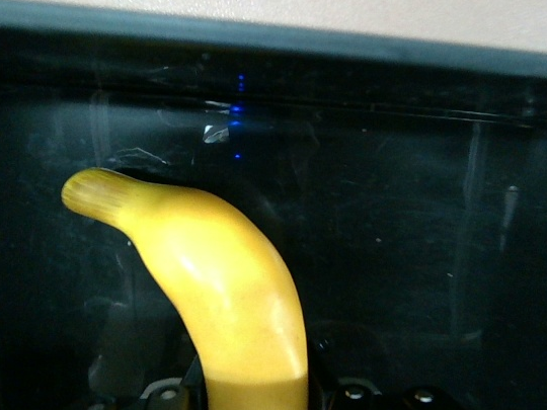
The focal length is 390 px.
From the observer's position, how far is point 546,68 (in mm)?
161

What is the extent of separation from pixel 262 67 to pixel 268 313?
0.084 meters

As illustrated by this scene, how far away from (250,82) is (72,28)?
0.195 feet

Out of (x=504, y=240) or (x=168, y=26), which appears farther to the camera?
(x=504, y=240)

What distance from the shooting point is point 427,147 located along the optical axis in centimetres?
16.6

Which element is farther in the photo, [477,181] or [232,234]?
[477,181]

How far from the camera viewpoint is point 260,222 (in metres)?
0.170

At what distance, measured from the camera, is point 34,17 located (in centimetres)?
11.9

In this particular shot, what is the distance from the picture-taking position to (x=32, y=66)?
140 millimetres

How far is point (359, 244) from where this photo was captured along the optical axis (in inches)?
6.90

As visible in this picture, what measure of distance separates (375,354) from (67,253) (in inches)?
5.89

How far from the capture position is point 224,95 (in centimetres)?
15.5

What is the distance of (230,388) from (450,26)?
15.7 centimetres

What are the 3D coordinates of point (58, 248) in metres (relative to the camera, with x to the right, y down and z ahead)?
(-0.091, 0.019, 0.167)

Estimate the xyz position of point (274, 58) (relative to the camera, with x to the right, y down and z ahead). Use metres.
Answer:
(0.000, -0.050, 0.135)

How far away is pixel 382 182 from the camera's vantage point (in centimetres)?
16.9

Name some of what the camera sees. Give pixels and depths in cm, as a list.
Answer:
- banana (224, 290): 11.8 cm

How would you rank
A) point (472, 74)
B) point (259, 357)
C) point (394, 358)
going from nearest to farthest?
1. point (259, 357)
2. point (472, 74)
3. point (394, 358)
